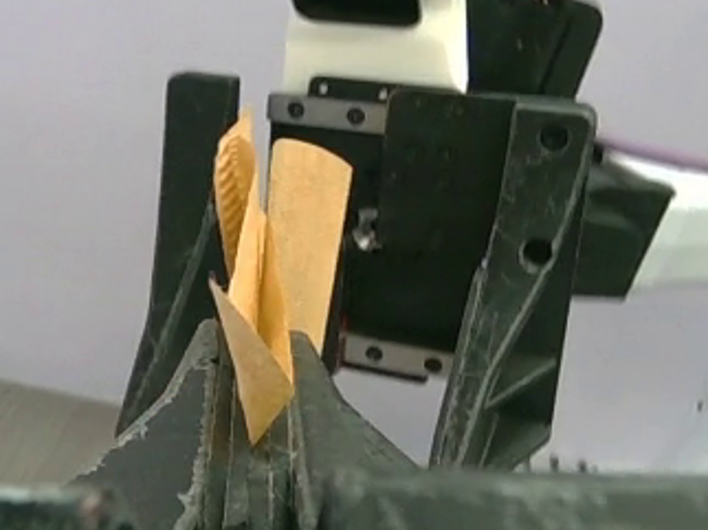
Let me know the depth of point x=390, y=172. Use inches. Depth: 10.6 inches.
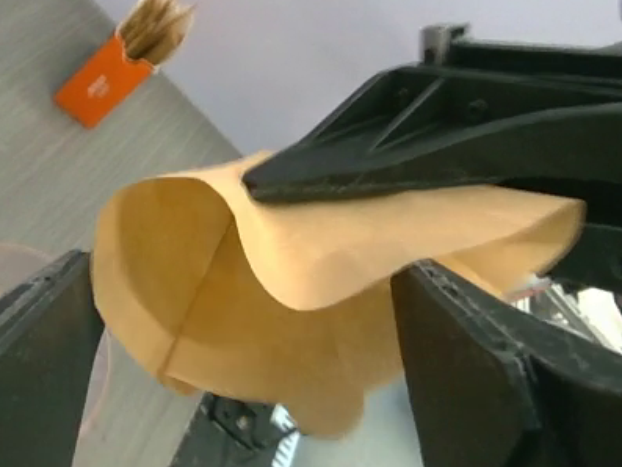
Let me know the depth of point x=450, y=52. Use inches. Depth: 8.9 inches.
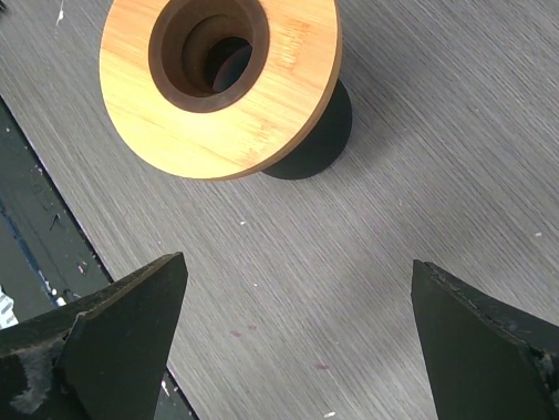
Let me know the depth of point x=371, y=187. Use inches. Depth: 12.3 inches.
